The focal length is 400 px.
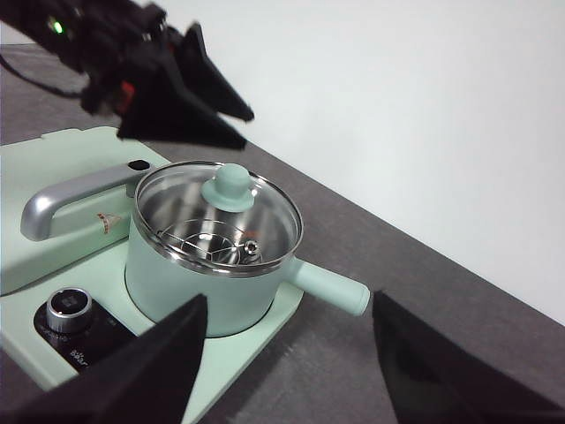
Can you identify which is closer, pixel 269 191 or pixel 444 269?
pixel 269 191

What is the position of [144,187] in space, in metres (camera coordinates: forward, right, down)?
(0.372, -0.135, -0.021)

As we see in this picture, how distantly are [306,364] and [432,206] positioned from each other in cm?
39.1

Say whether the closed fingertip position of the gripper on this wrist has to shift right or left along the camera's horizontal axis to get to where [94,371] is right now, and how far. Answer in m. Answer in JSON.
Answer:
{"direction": "left", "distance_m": 0.039}

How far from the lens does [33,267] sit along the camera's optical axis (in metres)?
0.342

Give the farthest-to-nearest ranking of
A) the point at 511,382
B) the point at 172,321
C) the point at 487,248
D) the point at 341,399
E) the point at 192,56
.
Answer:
the point at 487,248
the point at 341,399
the point at 192,56
the point at 172,321
the point at 511,382

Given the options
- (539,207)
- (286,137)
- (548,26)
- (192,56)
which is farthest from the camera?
(286,137)

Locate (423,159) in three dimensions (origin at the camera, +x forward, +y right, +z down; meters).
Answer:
(0.682, 0.229, -0.088)

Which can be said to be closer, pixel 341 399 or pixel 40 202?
pixel 40 202

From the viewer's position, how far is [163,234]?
1.312ft

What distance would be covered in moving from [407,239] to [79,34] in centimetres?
60.9

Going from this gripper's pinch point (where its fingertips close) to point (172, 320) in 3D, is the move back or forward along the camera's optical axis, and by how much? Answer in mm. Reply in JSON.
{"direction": "back", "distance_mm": 22}

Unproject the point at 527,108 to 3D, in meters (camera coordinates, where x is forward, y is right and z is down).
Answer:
(0.584, 0.347, -0.150)

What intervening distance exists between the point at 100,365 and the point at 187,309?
2.9 cm

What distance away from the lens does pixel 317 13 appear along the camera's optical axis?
0.684m

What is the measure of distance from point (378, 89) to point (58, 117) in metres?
0.545

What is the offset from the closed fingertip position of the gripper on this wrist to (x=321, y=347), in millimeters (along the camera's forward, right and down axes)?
(347, 37, 132)

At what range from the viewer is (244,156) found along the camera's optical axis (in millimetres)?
781

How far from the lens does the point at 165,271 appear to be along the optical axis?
324 mm

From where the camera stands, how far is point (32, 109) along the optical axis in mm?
674

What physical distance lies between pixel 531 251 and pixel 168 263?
592 mm

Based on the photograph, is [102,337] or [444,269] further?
[444,269]

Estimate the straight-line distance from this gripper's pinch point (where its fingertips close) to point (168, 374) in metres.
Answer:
0.044

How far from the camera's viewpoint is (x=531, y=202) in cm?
62.5

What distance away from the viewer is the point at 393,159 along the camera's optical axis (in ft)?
2.323

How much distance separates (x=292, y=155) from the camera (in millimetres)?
805

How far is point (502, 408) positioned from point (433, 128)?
646 millimetres
